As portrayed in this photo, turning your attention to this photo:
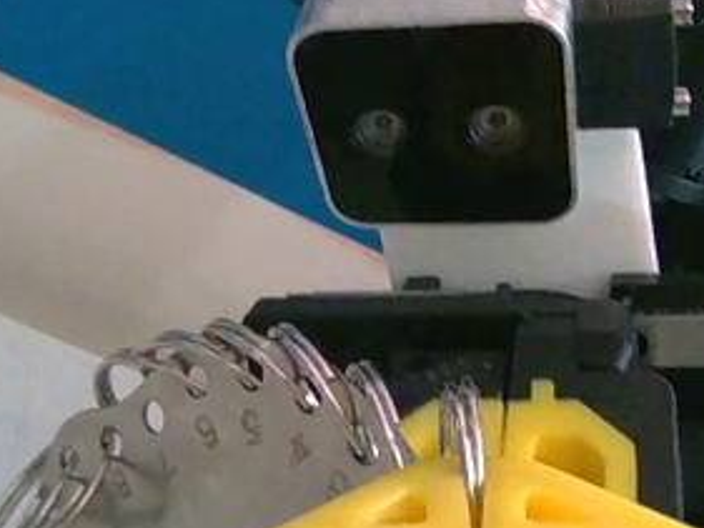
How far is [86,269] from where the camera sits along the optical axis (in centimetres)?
73.5

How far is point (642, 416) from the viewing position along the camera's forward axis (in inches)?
5.70

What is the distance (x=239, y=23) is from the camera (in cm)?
65.5

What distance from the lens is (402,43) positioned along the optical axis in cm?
14.3

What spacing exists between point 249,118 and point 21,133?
155mm

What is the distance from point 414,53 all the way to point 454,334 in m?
0.052

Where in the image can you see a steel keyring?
(469, 426)

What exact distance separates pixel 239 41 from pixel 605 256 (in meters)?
0.513

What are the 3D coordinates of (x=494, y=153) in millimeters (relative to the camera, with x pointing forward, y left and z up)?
(156, -23, 18)

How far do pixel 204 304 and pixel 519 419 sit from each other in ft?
2.004

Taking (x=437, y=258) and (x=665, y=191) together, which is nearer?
(x=437, y=258)

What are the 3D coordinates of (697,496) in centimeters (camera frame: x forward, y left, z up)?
(17.8, -6.3, -4.2)

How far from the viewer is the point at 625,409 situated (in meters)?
0.146

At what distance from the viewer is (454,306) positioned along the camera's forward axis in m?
0.175

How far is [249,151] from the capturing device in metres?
0.692

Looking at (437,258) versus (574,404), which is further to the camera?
(437,258)

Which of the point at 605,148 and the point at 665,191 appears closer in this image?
the point at 605,148

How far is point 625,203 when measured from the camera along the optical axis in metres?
0.175
